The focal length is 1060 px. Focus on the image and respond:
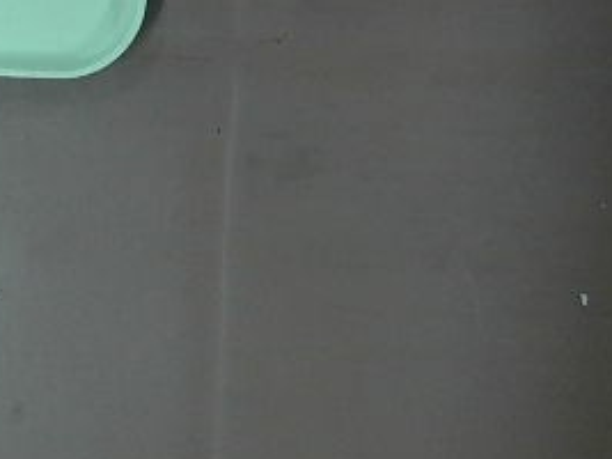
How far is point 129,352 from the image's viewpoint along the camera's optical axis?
1.491 ft

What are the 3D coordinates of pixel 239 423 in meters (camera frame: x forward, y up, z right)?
(0.468, -0.084, -0.029)

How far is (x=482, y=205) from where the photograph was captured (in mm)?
461

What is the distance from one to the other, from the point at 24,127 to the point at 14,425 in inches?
5.08

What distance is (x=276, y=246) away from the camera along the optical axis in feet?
1.487

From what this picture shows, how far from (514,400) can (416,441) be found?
0.152ft

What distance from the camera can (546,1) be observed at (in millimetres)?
445

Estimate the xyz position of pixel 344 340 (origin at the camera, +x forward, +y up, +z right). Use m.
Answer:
(0.466, -0.047, 0.016)

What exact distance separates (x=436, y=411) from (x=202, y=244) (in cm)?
12.7

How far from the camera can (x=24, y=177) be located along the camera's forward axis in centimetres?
43.2

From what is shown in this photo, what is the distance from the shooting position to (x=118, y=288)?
17.62 inches

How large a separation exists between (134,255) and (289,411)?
0.097 metres

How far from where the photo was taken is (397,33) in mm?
440

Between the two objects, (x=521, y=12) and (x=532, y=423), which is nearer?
(x=521, y=12)

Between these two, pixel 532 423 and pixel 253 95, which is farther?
pixel 532 423

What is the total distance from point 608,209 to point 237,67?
0.556ft

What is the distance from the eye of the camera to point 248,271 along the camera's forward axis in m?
0.454

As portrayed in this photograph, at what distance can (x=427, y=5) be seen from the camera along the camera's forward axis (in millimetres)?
439

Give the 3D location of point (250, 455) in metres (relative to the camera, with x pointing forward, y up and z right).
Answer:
(0.472, -0.098, -0.024)
